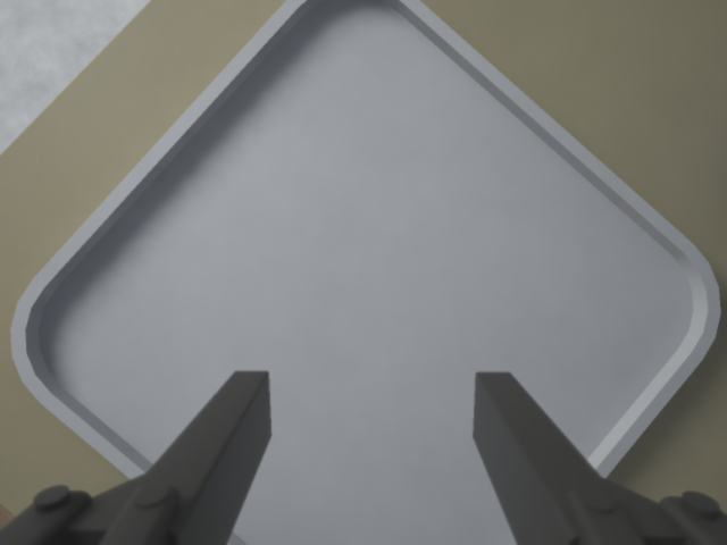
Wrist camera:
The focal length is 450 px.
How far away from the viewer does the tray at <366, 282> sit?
237 mm
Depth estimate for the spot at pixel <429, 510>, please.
237 mm
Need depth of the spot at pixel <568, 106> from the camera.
247 mm
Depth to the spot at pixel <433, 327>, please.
238 mm
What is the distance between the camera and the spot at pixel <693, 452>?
247 mm
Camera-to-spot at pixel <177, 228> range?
234 mm
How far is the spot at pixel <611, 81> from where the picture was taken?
248 mm
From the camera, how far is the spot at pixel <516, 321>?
241 mm
